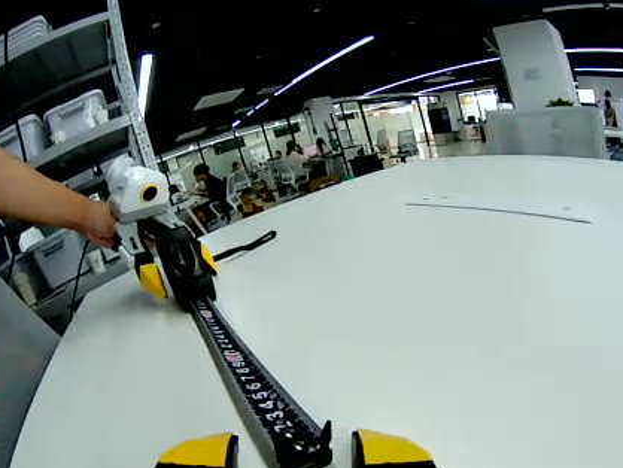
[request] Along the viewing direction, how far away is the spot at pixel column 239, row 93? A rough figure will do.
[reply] 512 centimeters
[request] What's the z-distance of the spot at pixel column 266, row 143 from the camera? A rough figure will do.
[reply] 564 centimeters
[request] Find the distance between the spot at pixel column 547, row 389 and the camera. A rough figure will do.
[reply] 10 centimeters
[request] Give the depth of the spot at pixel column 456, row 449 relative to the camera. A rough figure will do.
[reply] 10 centimeters
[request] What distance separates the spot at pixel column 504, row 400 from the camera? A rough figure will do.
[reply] 11 centimeters
